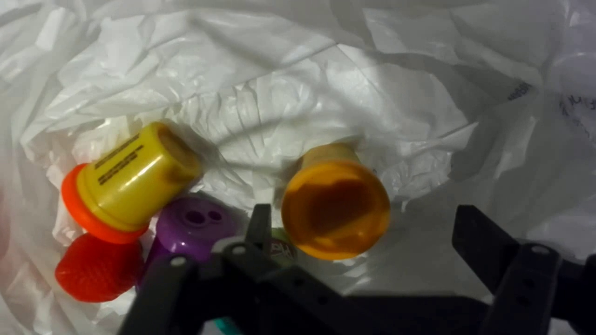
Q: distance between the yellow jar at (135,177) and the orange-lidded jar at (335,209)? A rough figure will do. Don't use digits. ten centimetres
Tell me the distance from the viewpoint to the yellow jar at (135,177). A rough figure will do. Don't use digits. seventeen centimetres
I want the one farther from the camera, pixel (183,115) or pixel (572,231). pixel (183,115)
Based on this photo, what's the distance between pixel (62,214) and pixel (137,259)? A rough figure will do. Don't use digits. five centimetres
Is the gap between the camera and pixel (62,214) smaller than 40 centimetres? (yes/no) yes
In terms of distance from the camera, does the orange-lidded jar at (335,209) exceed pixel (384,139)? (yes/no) no
